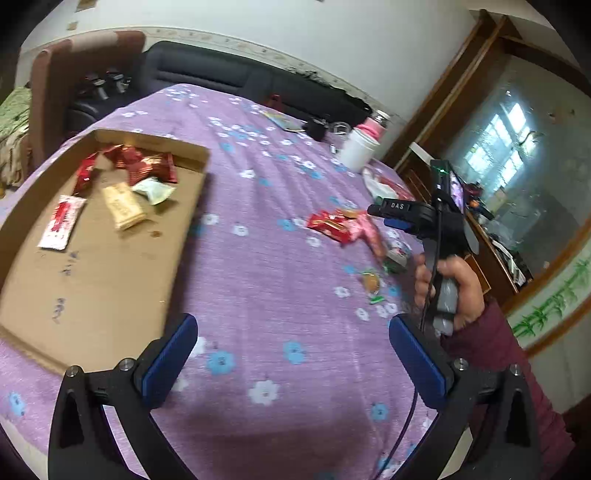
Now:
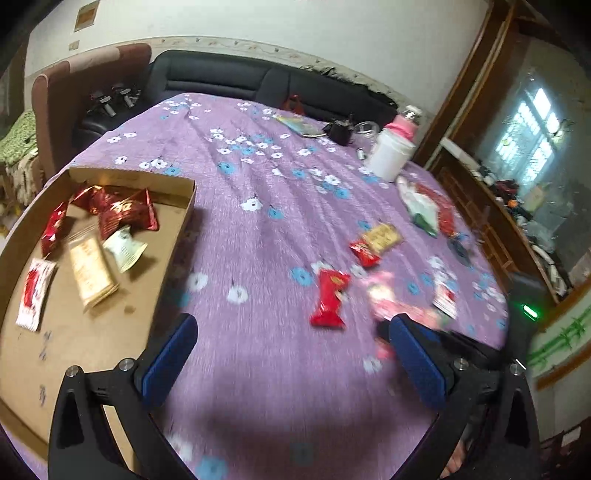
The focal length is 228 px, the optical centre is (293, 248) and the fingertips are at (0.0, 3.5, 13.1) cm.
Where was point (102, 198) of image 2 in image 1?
[133, 153]
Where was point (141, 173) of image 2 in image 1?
[165, 139]
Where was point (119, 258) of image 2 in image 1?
[152, 195]
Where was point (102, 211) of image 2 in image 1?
[131, 163]
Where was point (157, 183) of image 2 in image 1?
[177, 148]
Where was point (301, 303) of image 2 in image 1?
[287, 241]
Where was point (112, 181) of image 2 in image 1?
[136, 143]
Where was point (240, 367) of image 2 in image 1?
[244, 279]
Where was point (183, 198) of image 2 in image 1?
[198, 162]
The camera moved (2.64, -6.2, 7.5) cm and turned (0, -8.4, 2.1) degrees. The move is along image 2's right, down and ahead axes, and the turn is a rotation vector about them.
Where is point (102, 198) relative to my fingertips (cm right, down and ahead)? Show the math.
In image 1: (133, 153)
Lens distortion: too large to triangulate
Depth by eye: about 17.3 cm
Right of the camera: about -20.3 cm
Down from the camera: about -5.3 cm
From the fingertips = (right, down, depth) - fingertips = (-20.3, -5.3, 17.3) - (0.0, 3.5, 13.1) = (-20.3, -8.8, 4.2) cm
Between the fingers? no
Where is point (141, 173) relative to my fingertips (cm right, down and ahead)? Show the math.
In image 1: (165, 139)
Lens distortion: large, but it mostly cancels out here
Corrected for the turn = (165, 139) rotated by (0, 8.4, -2.1) degrees = (202, 150)
Shift in x = 202 - 141 = 61 px
Pixels from centre = 202 - 293 = -91 px
Depth = (focal length * move right - pixels from centre * move ahead) / shift = (228 * 2.64 - (-91) * 7.5) / 61 = (601.92 - (-682.5)) / 61 = 1284.42 / 61 = 21.1 cm
Right of the camera: about -17.8 cm
Down from the camera: about -8.7 cm
From the fingertips = (right, down, depth) - fingertips = (-17.8, -8.7, 21.1) - (0.0, 3.5, 13.1) = (-17.8, -12.2, 8.0) cm
Between the fingers? no
